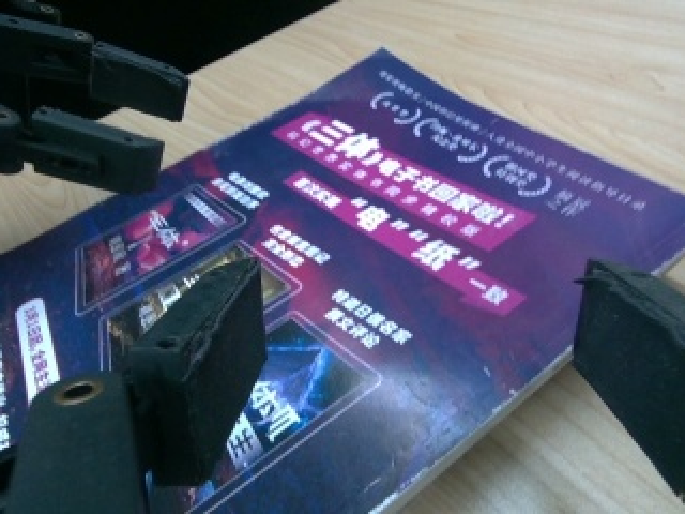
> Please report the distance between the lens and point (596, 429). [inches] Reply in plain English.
It's about 5.2 inches away.
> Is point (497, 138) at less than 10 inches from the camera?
Yes.
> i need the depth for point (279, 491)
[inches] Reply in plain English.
I'd estimate 4.7 inches.
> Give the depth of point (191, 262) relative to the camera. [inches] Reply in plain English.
Roughly 7.4 inches.
